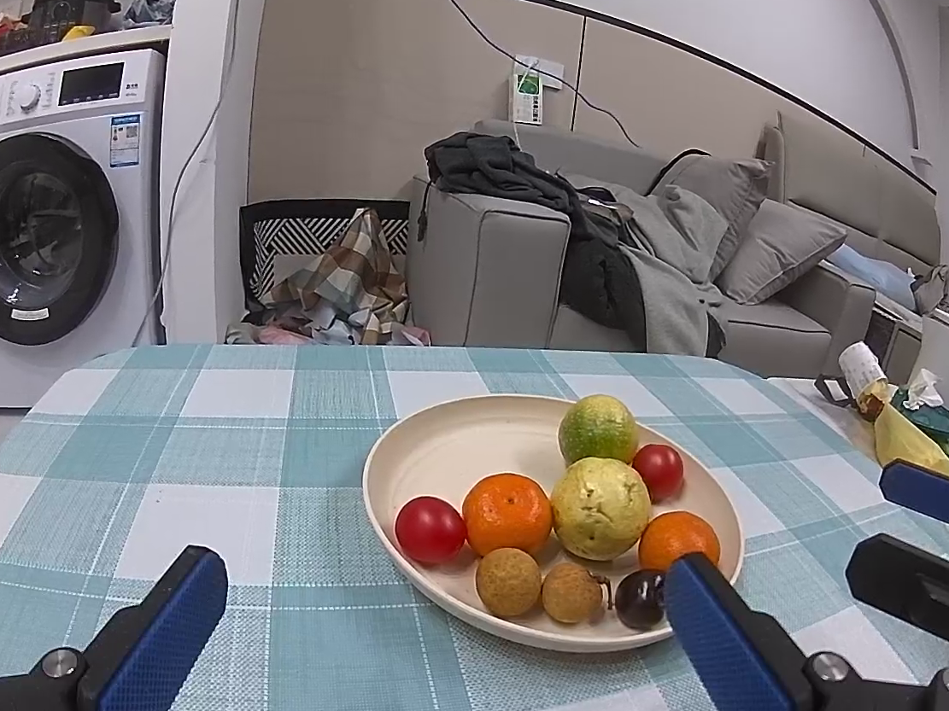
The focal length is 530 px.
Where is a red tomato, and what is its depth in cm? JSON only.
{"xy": [432, 533], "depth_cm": 22.1}
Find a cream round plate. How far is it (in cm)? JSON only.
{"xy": [456, 444], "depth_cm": 31.7}
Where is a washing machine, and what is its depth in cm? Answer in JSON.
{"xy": [48, 154], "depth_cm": 76.6}
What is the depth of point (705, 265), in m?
1.203
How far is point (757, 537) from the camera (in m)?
0.270
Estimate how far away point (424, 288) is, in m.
1.345
